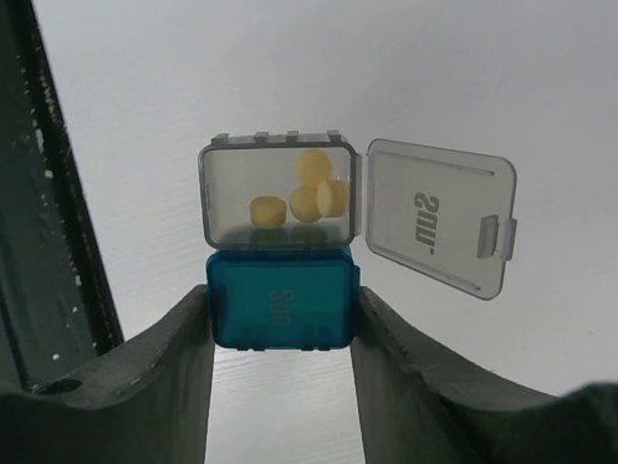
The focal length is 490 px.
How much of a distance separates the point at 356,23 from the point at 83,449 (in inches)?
12.58

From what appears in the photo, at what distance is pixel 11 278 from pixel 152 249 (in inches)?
4.11

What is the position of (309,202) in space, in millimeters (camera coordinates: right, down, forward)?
(0, -7, 122)

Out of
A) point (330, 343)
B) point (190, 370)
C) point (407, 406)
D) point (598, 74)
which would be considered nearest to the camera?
point (407, 406)

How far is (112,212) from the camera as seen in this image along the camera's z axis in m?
0.333

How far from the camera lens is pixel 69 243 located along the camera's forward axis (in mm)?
334

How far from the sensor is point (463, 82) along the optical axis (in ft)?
1.061

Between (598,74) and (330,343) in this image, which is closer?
(330,343)

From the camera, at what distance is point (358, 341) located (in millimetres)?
133

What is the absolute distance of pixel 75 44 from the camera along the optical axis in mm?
325

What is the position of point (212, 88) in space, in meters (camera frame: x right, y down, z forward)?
(-0.066, -0.096, 0.326)

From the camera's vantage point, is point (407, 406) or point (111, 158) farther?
point (111, 158)

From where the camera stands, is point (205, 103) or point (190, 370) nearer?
point (190, 370)

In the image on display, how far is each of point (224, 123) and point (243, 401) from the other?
0.193 m

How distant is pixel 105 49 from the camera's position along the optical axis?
325 mm

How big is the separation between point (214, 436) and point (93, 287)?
136mm

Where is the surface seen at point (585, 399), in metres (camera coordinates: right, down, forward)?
(0.022, 0.013, 0.038)

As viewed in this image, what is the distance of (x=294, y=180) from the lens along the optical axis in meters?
0.120

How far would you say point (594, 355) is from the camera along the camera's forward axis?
1.096ft

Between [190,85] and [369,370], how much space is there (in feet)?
0.871

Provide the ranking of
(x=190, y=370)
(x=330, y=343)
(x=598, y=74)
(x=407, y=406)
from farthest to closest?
1. (x=598, y=74)
2. (x=330, y=343)
3. (x=190, y=370)
4. (x=407, y=406)

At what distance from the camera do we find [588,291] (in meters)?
0.331

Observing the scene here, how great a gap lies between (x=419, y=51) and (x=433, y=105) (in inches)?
1.41
